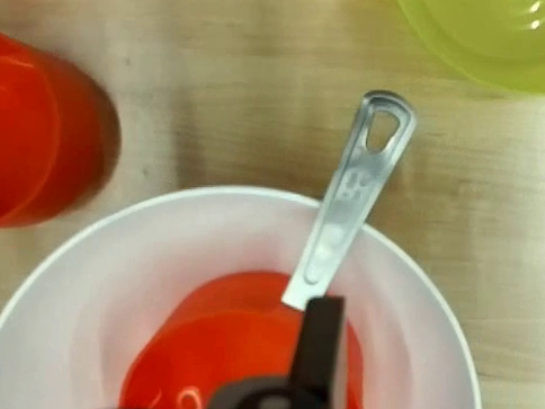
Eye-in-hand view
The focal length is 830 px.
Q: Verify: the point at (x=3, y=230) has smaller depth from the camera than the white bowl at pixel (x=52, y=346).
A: Nope.
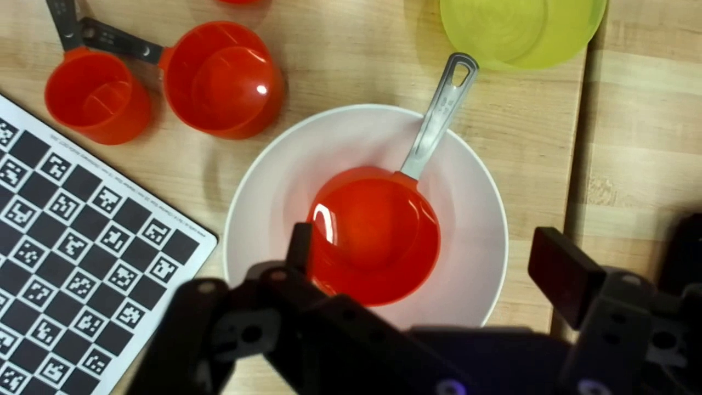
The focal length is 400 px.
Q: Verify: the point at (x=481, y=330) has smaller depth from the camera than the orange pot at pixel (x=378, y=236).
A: Yep.
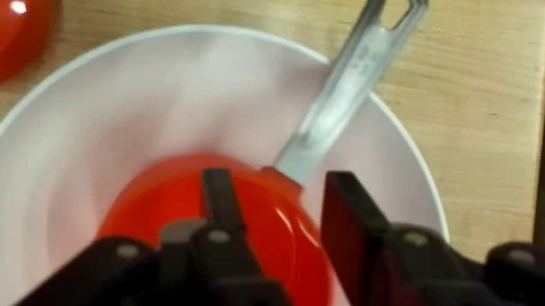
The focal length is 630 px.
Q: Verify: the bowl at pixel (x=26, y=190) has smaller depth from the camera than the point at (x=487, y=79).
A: Yep.
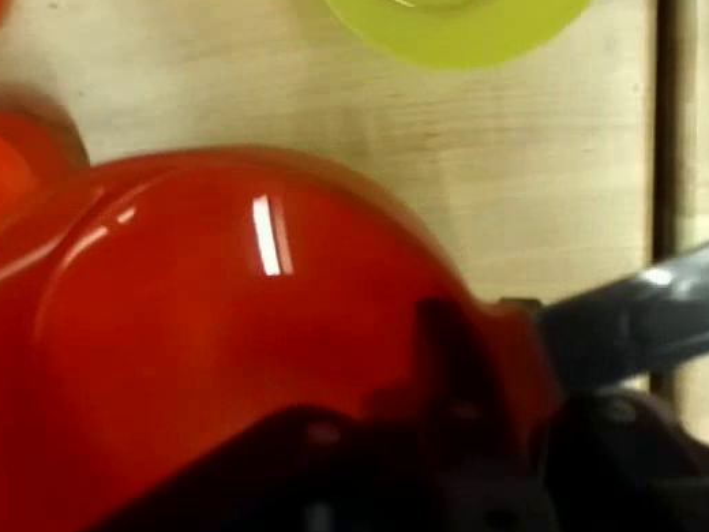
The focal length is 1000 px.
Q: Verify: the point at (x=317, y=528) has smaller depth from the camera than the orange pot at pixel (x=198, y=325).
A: Yep.
